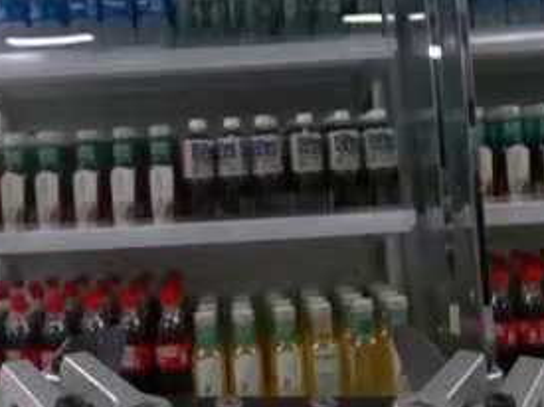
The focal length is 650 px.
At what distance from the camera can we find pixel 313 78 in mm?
1452

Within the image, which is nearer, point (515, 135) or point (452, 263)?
point (452, 263)

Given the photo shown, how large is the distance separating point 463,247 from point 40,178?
2.575 ft

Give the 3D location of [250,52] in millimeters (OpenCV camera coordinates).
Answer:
(-45, -300, 1282)

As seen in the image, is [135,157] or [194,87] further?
[194,87]

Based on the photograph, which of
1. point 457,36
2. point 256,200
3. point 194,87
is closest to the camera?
point 457,36

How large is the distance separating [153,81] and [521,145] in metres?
0.766

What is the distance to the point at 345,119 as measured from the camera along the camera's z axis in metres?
1.303

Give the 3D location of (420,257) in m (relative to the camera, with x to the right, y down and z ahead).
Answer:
(0.274, 0.100, 1.249)

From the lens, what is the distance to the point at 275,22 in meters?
1.333

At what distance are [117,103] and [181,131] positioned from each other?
31.4 centimetres

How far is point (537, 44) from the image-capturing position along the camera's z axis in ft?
4.358

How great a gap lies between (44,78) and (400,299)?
2.709ft

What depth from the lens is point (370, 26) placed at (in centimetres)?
135.3

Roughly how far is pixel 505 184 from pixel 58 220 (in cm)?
87.7

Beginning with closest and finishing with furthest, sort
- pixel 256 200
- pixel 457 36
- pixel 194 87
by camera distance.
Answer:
pixel 457 36 < pixel 256 200 < pixel 194 87

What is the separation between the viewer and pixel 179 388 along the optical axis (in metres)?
1.209

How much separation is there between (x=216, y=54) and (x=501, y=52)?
1.858 ft

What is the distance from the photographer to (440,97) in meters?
1.150

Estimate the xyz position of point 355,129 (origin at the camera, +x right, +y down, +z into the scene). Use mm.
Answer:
(162, -148, 1307)

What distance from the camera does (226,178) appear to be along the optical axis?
49.97 inches

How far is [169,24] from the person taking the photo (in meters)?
1.310

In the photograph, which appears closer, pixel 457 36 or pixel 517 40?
pixel 457 36
